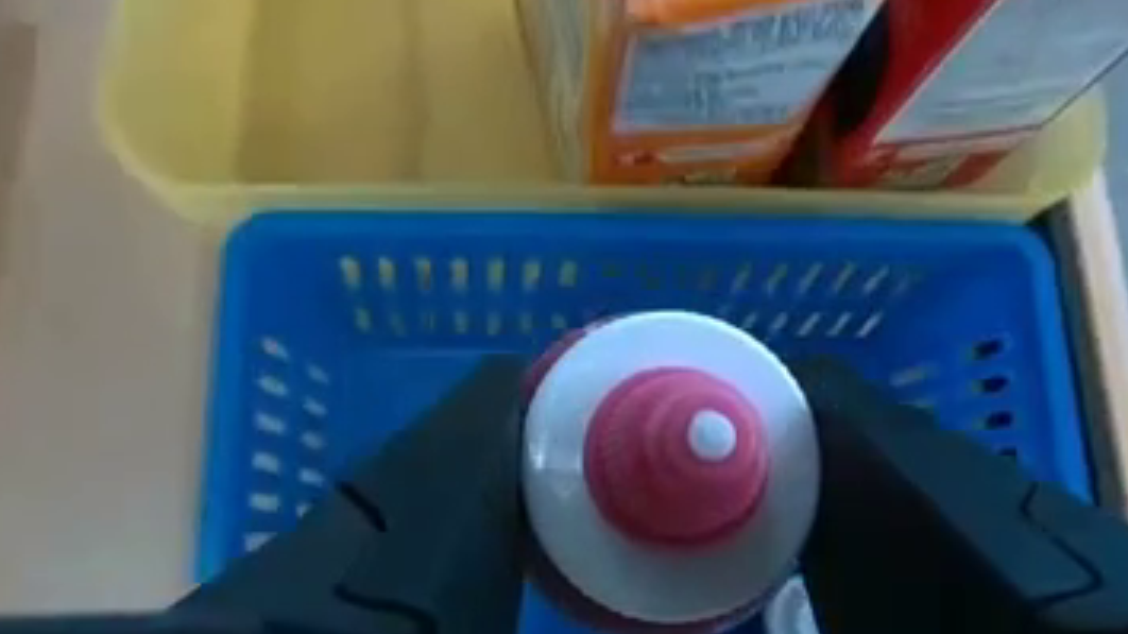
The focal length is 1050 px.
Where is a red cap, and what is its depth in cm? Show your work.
Location: (648, 457)
Opposite edges: (584, 458), (766, 458)
Apparent size = 766 - 584 = 182 px
Actual size ≈ 1.5 cm
Distance from the camera = focal length · actual size / apparent size = 1050 · 1.5 / 182 = 8.7 cm
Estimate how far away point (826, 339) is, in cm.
23.6
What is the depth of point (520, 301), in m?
0.212
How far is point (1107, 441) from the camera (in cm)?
23.5
